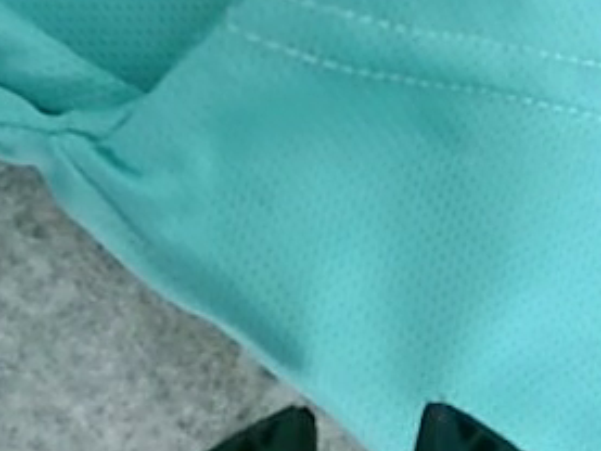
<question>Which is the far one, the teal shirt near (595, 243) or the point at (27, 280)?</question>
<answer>point at (27, 280)</answer>
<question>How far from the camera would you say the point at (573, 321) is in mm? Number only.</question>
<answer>133</answer>
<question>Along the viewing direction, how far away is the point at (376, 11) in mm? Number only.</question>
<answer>128</answer>
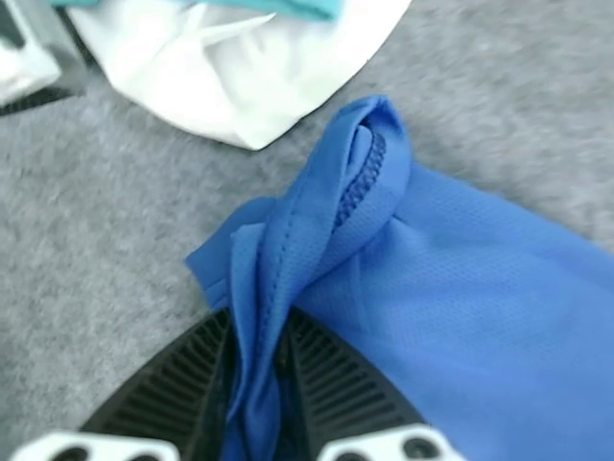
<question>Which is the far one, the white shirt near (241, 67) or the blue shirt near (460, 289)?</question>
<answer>white shirt</answer>
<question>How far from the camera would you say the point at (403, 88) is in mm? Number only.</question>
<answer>196</answer>
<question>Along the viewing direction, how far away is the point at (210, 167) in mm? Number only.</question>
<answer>206</answer>
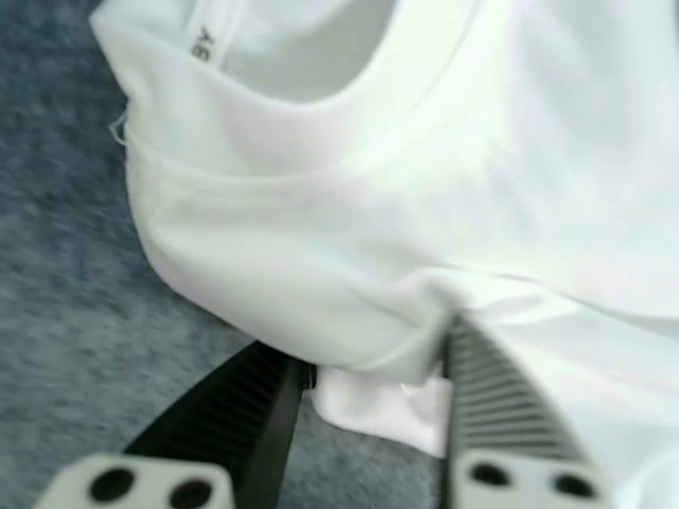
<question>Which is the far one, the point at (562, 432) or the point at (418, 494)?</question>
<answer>point at (418, 494)</answer>
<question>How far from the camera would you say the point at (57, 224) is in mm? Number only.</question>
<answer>108</answer>
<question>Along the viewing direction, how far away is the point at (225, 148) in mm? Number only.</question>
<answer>99</answer>
